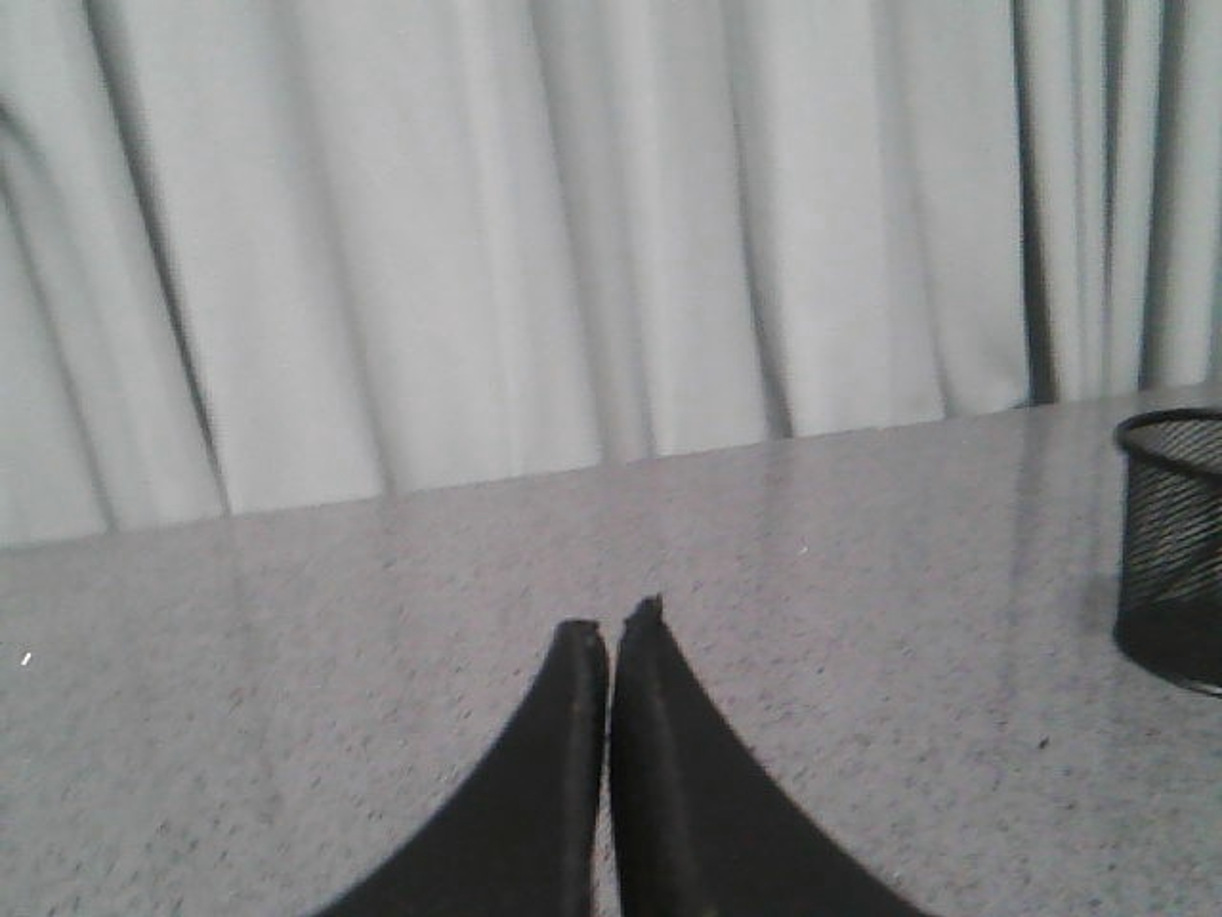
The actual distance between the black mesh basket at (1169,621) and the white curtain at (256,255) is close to 517 millimetres.
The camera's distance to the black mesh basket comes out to 382 millimetres.
